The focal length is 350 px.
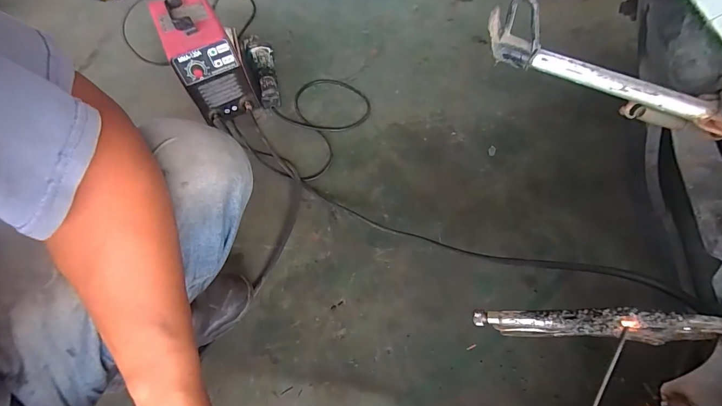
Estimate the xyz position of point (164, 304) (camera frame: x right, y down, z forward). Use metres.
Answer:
(-0.132, 0.069, 0.232)

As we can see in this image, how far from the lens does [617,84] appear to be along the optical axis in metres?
0.372

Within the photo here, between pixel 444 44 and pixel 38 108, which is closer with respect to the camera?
pixel 38 108

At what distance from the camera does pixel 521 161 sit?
78.1 centimetres

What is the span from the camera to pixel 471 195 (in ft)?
2.423

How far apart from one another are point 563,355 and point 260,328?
50.3 cm

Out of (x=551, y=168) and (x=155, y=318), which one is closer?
(x=155, y=318)

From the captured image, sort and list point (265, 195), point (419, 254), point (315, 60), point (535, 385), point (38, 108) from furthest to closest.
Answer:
point (315, 60) > point (265, 195) > point (419, 254) > point (535, 385) > point (38, 108)

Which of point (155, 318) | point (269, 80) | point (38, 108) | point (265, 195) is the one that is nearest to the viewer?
point (38, 108)

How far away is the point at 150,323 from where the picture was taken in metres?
0.222

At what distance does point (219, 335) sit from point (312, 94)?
0.635 metres

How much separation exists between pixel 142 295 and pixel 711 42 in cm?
62.4

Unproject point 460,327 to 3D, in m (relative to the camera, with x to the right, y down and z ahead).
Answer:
(0.171, 0.213, 0.595)

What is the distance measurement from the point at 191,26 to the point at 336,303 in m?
0.649

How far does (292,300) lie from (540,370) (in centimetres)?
42.8

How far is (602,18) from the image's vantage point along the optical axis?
985 millimetres

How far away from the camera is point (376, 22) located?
3.566 feet

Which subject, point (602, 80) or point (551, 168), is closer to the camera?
point (602, 80)

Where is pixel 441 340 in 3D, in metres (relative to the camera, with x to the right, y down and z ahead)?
(0.137, 0.233, 0.587)

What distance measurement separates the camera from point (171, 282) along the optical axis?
0.793 ft

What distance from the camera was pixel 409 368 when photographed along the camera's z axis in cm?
57.1

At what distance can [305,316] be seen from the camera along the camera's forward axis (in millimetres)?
622

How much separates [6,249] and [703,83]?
734 mm
